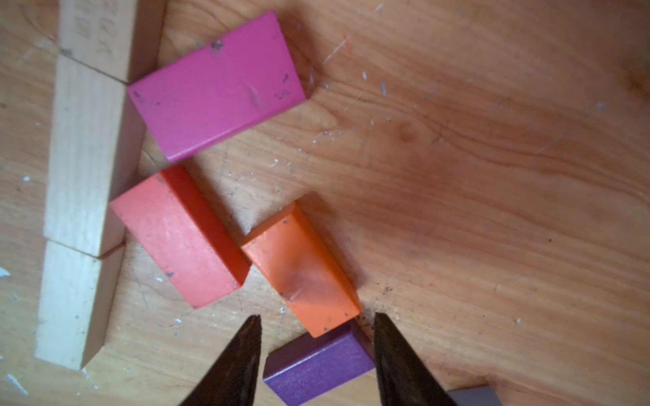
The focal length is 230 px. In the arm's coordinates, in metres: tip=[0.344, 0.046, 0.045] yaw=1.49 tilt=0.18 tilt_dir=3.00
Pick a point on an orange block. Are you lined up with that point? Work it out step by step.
Orange block: at (299, 267)
Spot straight below the gripper: (319, 296)
Error right in the image ≈ -0.009 m
Error up in the image ≈ 0.015 m
Image right, in the arm's axes = (cos(yaw), sin(yaw)) = (cos(1.49), sin(1.49)) = (0.081, 0.997)
Image up, in the arm's axes = (-sin(yaw), cos(yaw)) = (-0.997, 0.081)
Move = error right × image right + error up × image up = -0.009 × (0.081, 0.997) + 0.015 × (-0.997, 0.081) = (-0.016, -0.008) m
New position = tip + move = (0.344, 0.046) + (-0.016, -0.008) = (0.328, 0.038) m
Length of the move = √((-0.016)² + (-0.008)²) = 0.018 m
Lined up (within 0.02 m)? 0.018 < 0.02, so yes
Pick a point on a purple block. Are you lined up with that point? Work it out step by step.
Purple block: at (317, 365)
Spot straight below the gripper: (319, 296)
Error right in the image ≈ 0.000 m
Error up in the image ≈ -0.044 m
Image right, in the arm's axes = (cos(yaw), sin(yaw)) = (cos(1.49), sin(1.49)) = (0.081, 0.997)
Image up, in the arm's axes = (-sin(yaw), cos(yaw)) = (-0.997, 0.081)
Move = error right × image right + error up × image up = 0.000 × (0.081, 0.997) + (-0.044) × (-0.997, 0.081) = (0.044, -0.004) m
New position = tip + move = (0.344, 0.046) + (0.044, -0.004) = (0.388, 0.042) m
Length of the move = √(0.044² + (-0.004)²) = 0.044 m
Lined up (within 0.02 m)? 0.044 ≥ 0.02, so no
